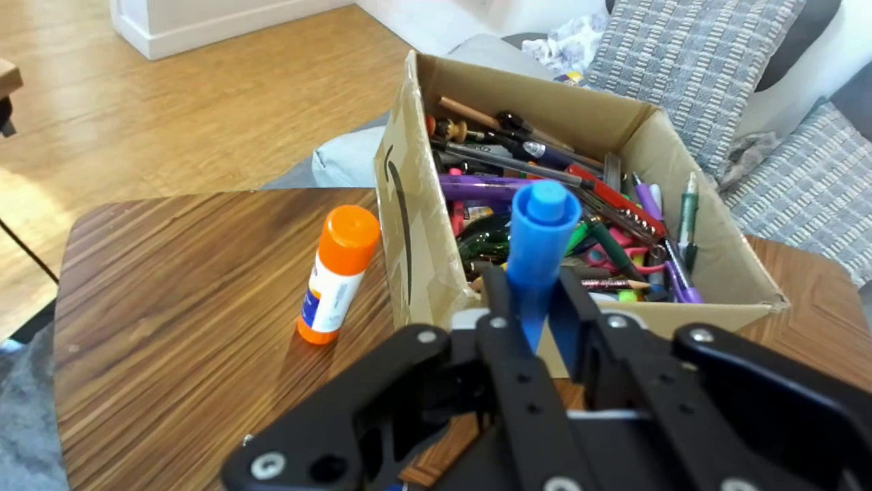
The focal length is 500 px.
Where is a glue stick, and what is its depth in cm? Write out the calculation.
Pixel: (334, 286)
Opposite edges: (313, 266), (360, 284)
Size in pixels = sqrt((360 - 313)^2 + (284 - 266)^2) = 50 px
Physical size ≈ 2.5 cm
Depth = focal length * physical size / size in pixels = 500 * 2.5 / 50 = 25.0 cm
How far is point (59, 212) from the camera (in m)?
1.337
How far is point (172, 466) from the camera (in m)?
0.245
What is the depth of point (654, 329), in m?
0.301
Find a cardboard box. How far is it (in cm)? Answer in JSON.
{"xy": [426, 280], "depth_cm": 28.0}
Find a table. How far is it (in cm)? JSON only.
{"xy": [171, 307], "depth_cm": 29.2}
